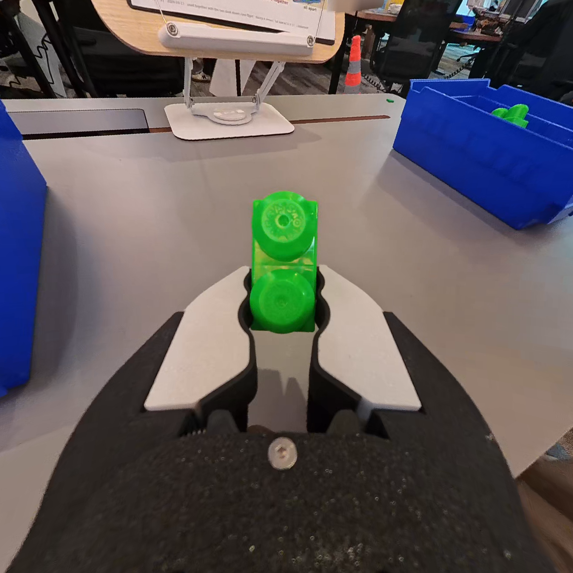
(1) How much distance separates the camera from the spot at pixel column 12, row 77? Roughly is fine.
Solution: That's 170 centimetres.
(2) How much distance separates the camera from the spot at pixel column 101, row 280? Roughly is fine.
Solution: That's 22 centimetres.
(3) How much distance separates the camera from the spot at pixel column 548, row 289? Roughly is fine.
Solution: That's 27 centimetres.
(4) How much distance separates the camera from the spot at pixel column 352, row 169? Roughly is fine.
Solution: That's 40 centimetres.
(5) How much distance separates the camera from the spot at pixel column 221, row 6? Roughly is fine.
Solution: That's 31 centimetres.
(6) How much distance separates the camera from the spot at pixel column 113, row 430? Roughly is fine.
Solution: That's 6 centimetres.
